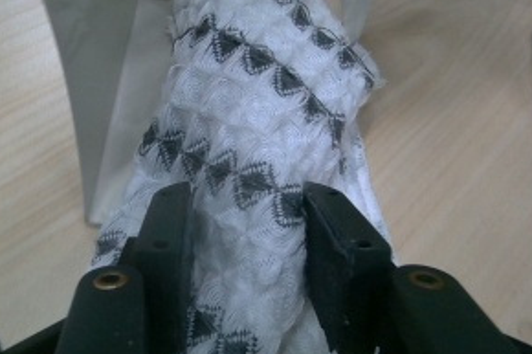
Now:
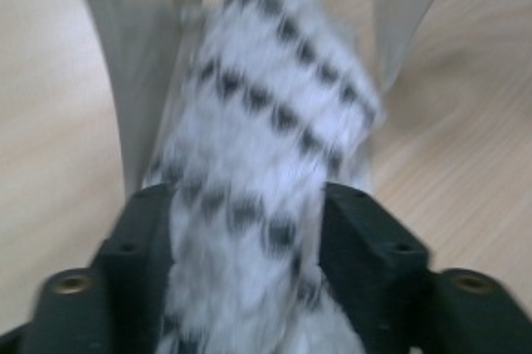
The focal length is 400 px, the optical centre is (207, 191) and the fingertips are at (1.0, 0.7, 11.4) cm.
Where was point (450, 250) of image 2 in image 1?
[423, 205]
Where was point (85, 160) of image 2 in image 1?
[33, 131]
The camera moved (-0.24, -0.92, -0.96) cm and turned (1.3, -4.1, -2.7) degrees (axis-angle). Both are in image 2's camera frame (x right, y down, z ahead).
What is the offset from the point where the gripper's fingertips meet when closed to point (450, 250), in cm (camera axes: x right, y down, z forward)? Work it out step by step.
In image 1: (423, 205)
Lens distortion: small
Without the rotation = (423, 205) rotated by (-1.3, 4.1, 2.7) degrees = (461, 226)
Shift in y = 226 - 250 = -24 px
Pixels from centre = 226 - 191 = 35 px
Depth = (focal length * move down - pixels from centre * move ahead) / shift = (400 * (-0.92) - 35 * (-0.96)) / (-24) = (-368 - (-33.6)) / (-24) = -334.4 / (-24) = 13.9 cm
Right of the camera = (x - centre x) * depth / focal length = (450 - 207) * 13.9 / 400 = 8.4 cm
Down from the camera = (y - centre y) * depth / focal length = (250 - 191) * 13.9 / 400 = 2.1 cm
Offset = (right, down, depth) - fingertips = (8.4, 2.1, 13.9) - (1.0, 0.7, 11.4) = (7.4, 1.4, 2.5) cm
Between the fingers? no
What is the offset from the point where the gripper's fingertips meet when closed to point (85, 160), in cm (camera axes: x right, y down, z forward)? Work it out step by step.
In image 1: (33, 131)
Lens distortion: small
Without the rotation = (33, 131) rotated by (-1.3, 4.1, 2.7) degrees = (69, 135)
Shift in y = 135 - 160 = -25 px
Pixels from centre = 135 - 191 = -56 px
Depth = (focal length * move down - pixels from centre * move ahead) / shift = (400 * (-0.92) - (-56) * (-0.96)) / (-25) = (-368 - 53.76) / (-25) = -421.76 / (-25) = 16.9 cm
Right of the camera = (x - centre x) * depth / focal length = (85 - 207) * 16.9 / 400 = -5.2 cm
Down from the camera = (y - centre y) * depth / focal length = (160 - 191) * 16.9 / 400 = -1.3 cm
Offset = (right, down, depth) - fingertips = (-5.2, -1.3, 16.9) - (1.0, 0.7, 11.4) = (-6.2, -2.0, 5.5) cm
Between the fingers? no
